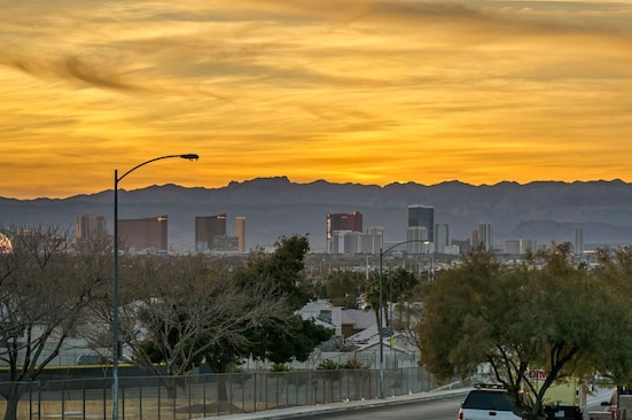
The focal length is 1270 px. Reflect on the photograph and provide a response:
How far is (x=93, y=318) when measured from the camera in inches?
2367

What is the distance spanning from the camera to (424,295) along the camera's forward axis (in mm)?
32936

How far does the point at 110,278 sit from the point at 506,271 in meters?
27.2

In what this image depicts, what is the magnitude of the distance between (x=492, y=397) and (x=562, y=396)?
1217 centimetres

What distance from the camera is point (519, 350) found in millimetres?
31678

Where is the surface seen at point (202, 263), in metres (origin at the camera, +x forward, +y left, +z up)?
(69.21, 6.17, -2.90)

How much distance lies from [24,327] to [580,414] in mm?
19390

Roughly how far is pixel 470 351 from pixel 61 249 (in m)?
28.5

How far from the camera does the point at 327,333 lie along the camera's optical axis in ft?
232

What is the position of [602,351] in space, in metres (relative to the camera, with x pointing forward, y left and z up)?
(31.40, -7.09, -3.50)

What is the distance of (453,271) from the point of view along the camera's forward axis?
1249 inches

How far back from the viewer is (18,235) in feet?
167

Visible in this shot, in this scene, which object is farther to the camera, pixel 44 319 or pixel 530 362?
pixel 44 319

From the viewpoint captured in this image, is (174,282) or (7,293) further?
(174,282)

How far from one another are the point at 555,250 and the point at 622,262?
17.0 m

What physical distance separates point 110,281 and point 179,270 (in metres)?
9.52

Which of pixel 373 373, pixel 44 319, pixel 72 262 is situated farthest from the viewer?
pixel 373 373

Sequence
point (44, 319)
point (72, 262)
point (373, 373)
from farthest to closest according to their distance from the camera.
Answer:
point (373, 373) → point (72, 262) → point (44, 319)

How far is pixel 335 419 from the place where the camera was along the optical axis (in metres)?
51.2

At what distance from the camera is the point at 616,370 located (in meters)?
31.5

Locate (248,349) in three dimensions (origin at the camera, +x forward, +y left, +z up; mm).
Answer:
(65915, 3504, -7217)

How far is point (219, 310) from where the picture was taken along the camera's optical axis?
204 ft

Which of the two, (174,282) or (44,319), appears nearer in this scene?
(44,319)
